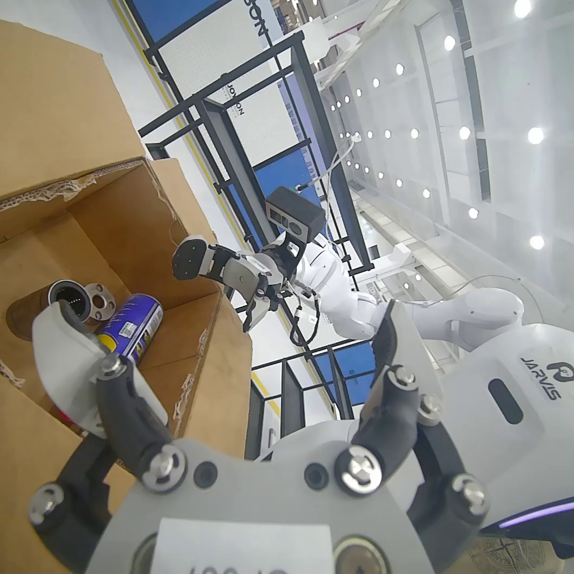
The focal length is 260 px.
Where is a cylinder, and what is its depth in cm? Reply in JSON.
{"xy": [23, 311], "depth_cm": 24.9}
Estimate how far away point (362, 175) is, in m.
6.014
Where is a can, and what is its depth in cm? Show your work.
Location: (129, 331)
Edge pixels: (114, 314), (153, 335)
Apparent size = √((153 − 114)² + (335 − 314)²) = 44 px
Physical size ≈ 5.7 cm
Distance from the camera = focal length × physical size / apparent size = 260 × 5.7 / 44 = 33.7 cm
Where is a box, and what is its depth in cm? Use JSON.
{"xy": [47, 188], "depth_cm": 18.6}
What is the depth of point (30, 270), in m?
0.294
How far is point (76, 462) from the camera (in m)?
0.077
